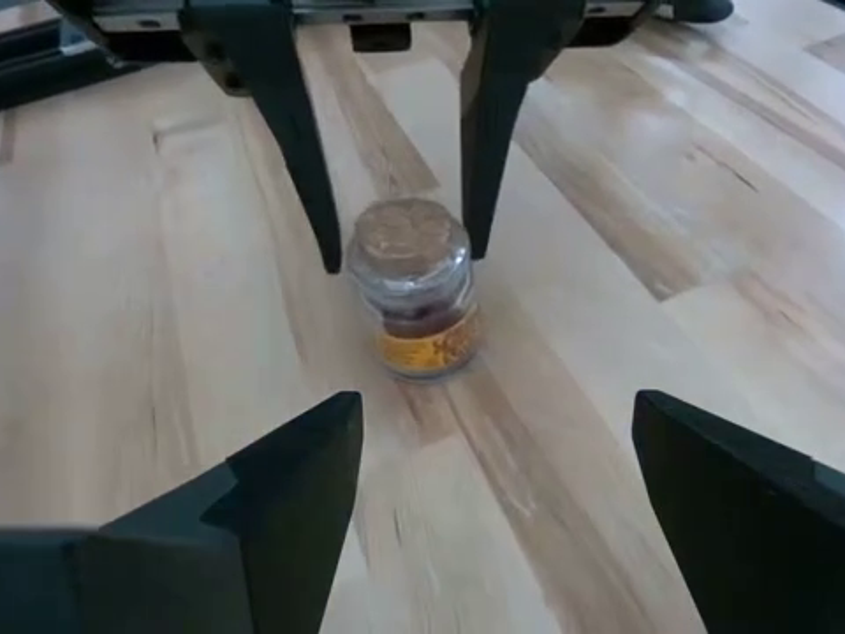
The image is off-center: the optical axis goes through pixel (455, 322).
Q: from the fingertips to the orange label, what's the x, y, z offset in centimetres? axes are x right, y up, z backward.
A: -1.7, 0.8, -8.7
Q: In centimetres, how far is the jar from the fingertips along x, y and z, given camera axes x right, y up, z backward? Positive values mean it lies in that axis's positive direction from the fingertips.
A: -2.4, 4.2, -6.5
